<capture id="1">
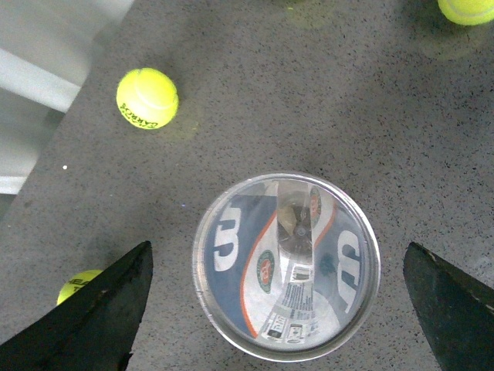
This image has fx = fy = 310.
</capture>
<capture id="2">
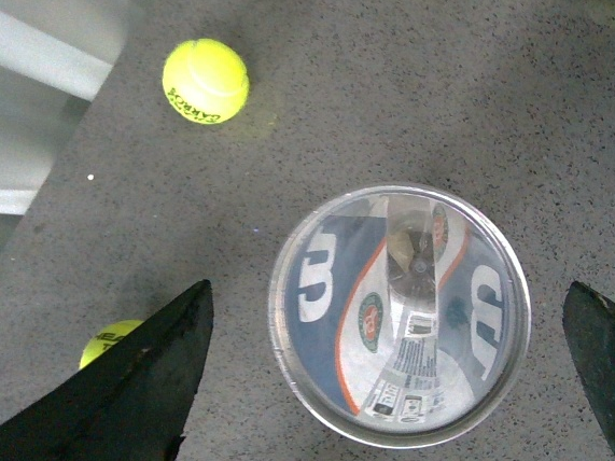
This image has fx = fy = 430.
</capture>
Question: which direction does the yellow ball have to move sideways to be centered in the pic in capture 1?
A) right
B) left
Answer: A) right

